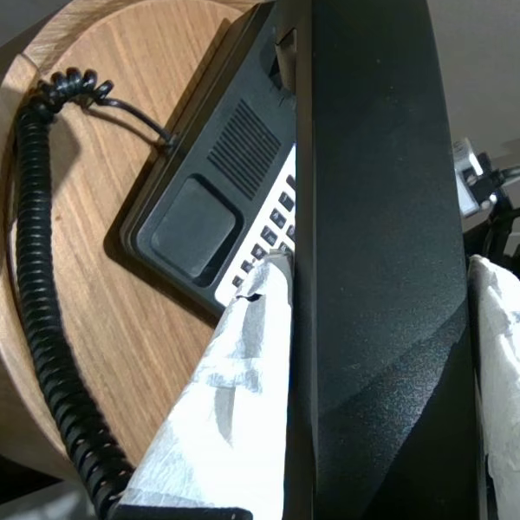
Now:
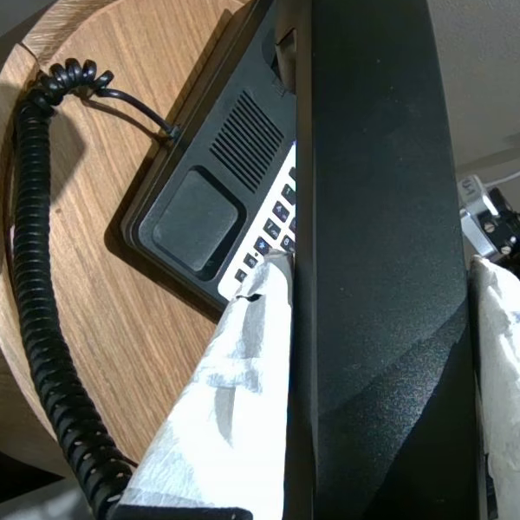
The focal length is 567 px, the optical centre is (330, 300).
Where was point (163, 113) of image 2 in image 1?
[162, 122]
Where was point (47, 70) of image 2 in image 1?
[48, 79]
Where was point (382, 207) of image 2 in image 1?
moved
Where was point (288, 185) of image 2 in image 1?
[285, 192]
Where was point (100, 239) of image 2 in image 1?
[99, 246]
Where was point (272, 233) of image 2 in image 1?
[269, 240]
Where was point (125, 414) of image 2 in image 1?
[123, 418]
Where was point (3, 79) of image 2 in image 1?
[5, 89]
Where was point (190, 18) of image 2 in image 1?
[189, 28]
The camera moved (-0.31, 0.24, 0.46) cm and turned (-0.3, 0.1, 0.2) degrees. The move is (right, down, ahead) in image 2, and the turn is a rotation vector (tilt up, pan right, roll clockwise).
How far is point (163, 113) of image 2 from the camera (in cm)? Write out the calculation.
Same point in image 1: (162, 122)
Lens distortion: small
Without the rotation = (162, 122) rotated by (0.3, -0.1, -0.2) degrees = (160, 119)
Parallax in y = 119 − 113 = 6 px, too small to triangulate
Estimated depth ≈ 37.1 cm
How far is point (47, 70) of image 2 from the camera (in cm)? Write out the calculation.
Same point in image 1: (48, 79)
Lens distortion: small
Without the rotation = (48, 79) rotated by (0.3, -0.1, -0.2) degrees = (45, 76)
Parallax in y = 76 − 70 = 6 px, too small to triangulate
Estimated depth ≈ 30.5 cm
